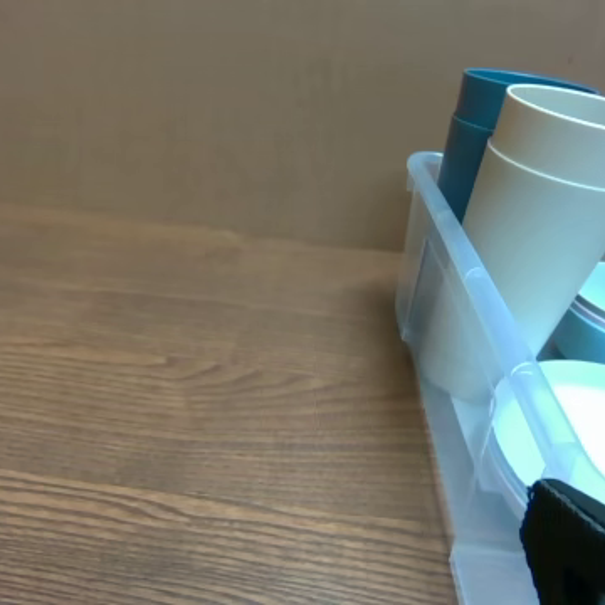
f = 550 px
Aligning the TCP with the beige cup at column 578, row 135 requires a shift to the right.
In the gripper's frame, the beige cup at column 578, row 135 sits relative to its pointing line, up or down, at 29 mm up.
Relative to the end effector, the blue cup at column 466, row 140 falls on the right.
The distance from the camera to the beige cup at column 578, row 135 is 271 mm.
